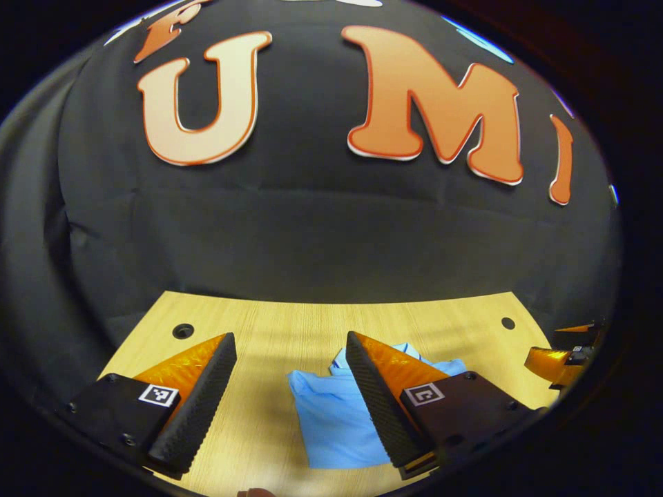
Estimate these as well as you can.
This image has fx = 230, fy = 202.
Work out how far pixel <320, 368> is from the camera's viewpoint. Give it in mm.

Roughly 360mm from the viewpoint.

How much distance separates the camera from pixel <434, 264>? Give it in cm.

45.5cm or so.

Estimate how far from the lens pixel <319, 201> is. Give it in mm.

Depth: 386mm.

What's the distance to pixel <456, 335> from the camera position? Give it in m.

About 0.442m.

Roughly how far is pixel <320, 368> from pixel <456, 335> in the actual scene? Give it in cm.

They're about 34.1cm apart.

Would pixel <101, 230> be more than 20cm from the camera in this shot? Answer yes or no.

yes

